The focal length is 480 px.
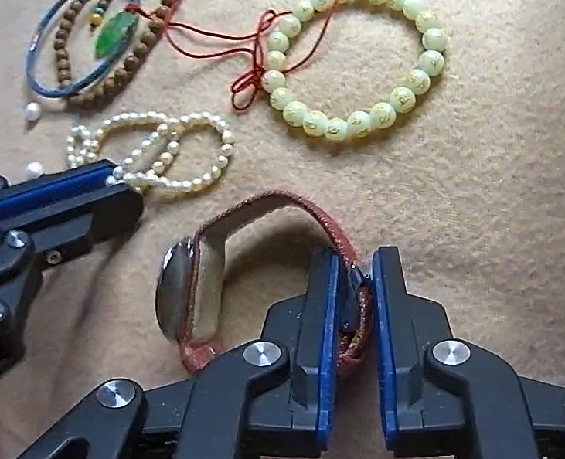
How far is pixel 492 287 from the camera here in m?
0.120

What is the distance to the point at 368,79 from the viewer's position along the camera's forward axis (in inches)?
5.62

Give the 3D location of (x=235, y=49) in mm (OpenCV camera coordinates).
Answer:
(-18, -64, 163)

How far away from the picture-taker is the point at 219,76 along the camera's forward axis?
0.545ft

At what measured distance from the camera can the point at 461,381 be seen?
74 millimetres

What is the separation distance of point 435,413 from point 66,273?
152 millimetres

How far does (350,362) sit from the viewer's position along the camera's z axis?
119mm

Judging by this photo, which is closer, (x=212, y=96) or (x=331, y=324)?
(x=331, y=324)

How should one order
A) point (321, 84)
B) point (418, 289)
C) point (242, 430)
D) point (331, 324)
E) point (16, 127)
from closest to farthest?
point (242, 430), point (331, 324), point (418, 289), point (321, 84), point (16, 127)

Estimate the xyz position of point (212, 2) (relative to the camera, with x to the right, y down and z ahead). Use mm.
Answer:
(-31, -90, 177)

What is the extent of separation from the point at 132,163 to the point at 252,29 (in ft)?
0.220

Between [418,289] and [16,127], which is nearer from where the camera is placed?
[418,289]

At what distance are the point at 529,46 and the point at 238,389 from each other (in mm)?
127

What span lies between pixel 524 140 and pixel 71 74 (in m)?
0.193

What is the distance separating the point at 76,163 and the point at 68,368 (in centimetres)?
8.2

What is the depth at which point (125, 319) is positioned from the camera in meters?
0.162

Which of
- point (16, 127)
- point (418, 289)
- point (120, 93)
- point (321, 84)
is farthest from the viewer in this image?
point (16, 127)

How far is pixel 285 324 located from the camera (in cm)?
9.9

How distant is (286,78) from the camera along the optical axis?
0.505ft

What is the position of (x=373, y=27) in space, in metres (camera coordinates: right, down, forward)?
(0.030, -0.067, 0.146)

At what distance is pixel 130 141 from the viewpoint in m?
0.176

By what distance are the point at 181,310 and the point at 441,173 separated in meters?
0.084

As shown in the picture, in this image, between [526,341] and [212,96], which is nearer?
[526,341]
